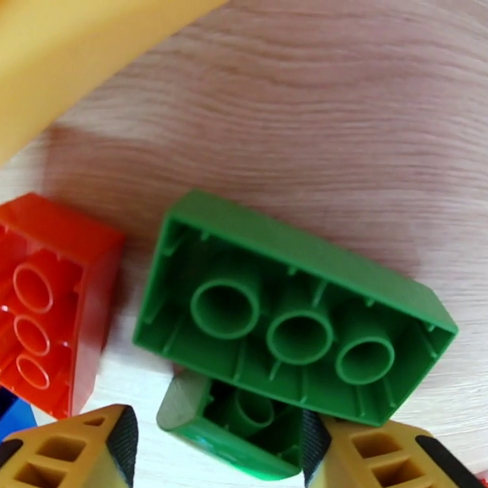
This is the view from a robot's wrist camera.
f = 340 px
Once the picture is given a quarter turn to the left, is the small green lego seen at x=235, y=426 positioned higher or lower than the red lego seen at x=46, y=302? higher
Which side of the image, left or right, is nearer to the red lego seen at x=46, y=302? left
